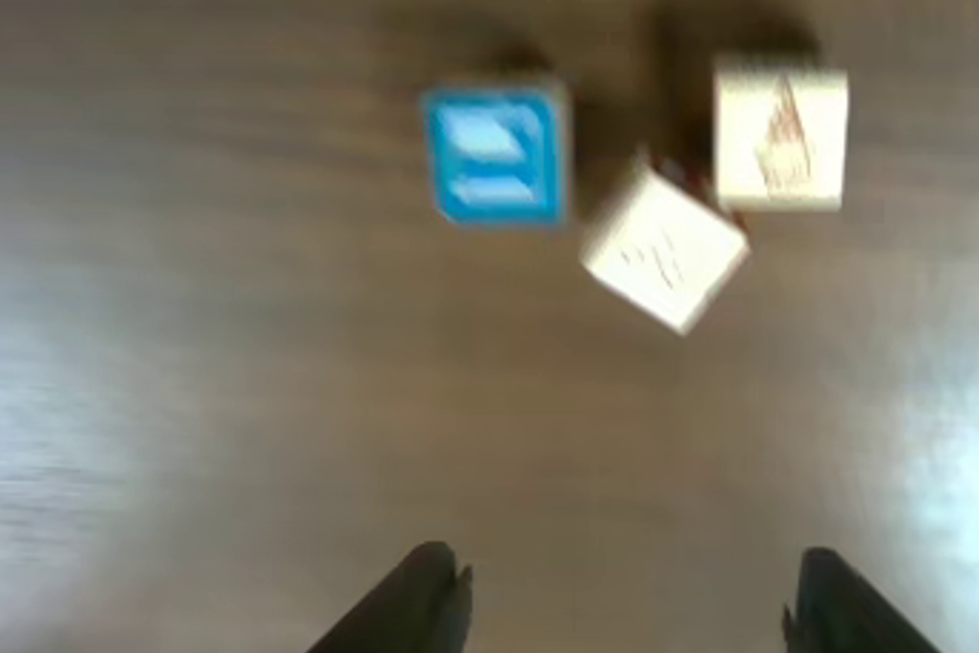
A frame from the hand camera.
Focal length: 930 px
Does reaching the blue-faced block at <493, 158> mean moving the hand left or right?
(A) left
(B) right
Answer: (A) left
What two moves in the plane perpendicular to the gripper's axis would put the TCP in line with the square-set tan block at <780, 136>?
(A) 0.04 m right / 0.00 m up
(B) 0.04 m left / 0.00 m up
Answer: (A) 0.04 m right / 0.00 m up
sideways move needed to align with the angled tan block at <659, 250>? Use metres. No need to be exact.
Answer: 0.01 m right.
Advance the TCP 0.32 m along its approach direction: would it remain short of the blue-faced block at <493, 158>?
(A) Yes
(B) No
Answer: (B) No
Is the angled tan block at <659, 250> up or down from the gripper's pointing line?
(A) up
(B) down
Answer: (B) down
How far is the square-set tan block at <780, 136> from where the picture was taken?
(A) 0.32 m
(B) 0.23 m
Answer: (B) 0.23 m
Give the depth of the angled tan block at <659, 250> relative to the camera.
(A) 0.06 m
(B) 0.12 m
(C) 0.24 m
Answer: (C) 0.24 m
